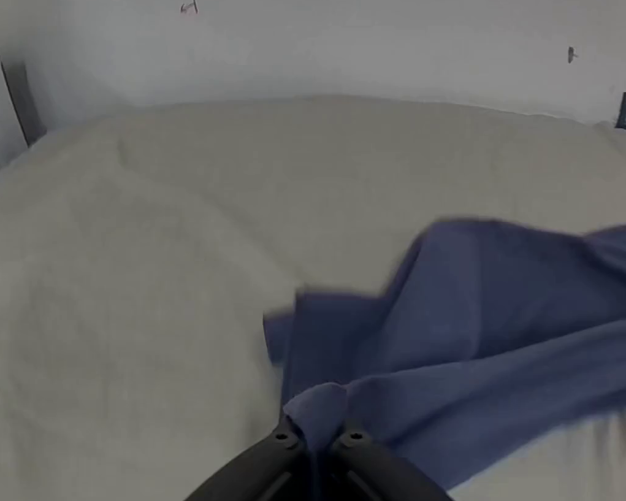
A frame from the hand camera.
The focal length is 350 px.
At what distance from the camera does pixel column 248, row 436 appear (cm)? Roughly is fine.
I'd estimate 18 centimeters.
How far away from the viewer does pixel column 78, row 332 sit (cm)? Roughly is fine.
Approximately 24 centimeters.
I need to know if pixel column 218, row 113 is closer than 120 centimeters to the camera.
Yes.
